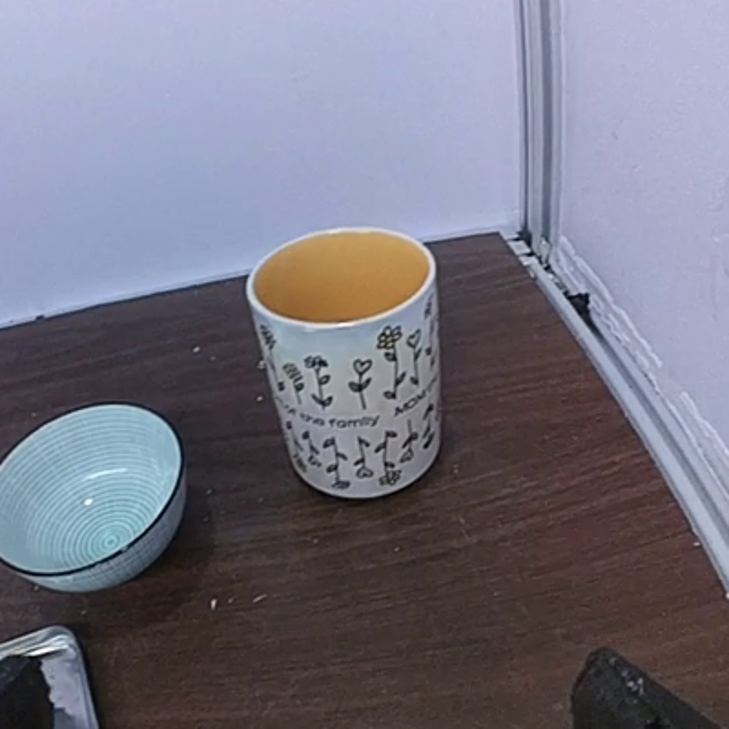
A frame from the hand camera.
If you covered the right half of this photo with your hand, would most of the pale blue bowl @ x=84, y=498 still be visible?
Yes
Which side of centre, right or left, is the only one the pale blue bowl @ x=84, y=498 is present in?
Left
